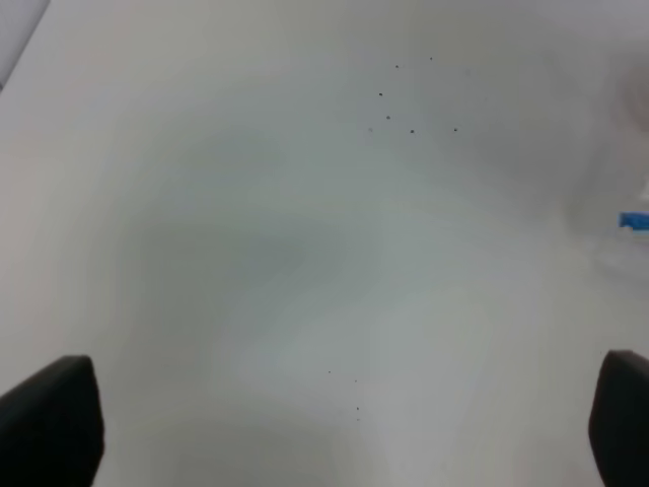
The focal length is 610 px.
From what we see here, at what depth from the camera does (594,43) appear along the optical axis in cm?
52.5

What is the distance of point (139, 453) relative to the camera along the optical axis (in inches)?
14.61

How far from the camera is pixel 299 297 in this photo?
429mm

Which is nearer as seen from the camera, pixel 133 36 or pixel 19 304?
pixel 19 304

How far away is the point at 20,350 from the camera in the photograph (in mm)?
414

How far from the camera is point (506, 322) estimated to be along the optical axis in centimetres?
41.4

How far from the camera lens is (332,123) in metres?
0.50

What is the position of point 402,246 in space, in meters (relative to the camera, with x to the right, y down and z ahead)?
(0.052, -0.001, 0.446)

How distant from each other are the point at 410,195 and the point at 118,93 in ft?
0.85

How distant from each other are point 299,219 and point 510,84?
0.685ft

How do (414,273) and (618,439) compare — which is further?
(414,273)

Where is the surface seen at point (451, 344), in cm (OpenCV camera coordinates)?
(8.0, 6.4, 40.6)

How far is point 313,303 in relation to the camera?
1.400 ft

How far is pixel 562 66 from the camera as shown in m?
0.51

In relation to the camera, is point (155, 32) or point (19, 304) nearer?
point (19, 304)

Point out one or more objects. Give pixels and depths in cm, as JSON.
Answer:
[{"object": "strip", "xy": [634, 220], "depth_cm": 44.7}]

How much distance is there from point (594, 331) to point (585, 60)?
0.24m

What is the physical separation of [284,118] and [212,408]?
238 mm
